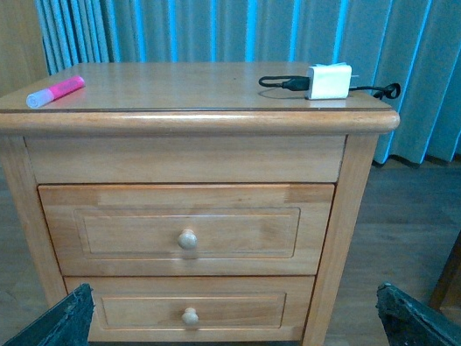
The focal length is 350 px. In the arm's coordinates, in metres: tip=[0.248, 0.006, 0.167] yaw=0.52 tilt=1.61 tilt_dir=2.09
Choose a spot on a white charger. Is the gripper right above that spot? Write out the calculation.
White charger: pixel (330, 81)
Going straight down, the gripper lands: below the image
Error right in the image: about 0.148 m
Error up in the image: about 0.363 m
Image right, in the arm's axes = (cos(yaw), sin(yaw)) = (cos(0.52), sin(0.52)) = (0.868, 0.497)
Image up, in the arm's axes = (-sin(yaw), cos(yaw)) = (-0.497, 0.868)
Move = error right * image right + error up * image up = 0.148 * (0.868, 0.497) + 0.363 * (-0.497, 0.868) = (-0.052, 0.389) m
Goal = tip + move = (0.248, 0.006) + (-0.052, 0.389) = (0.196, 0.395) m
Distance to move = sqrt((-0.052)^2 + 0.389^2) = 0.392 m
Lined up (within 0.02 m)? 0.392 >= 0.02, so no
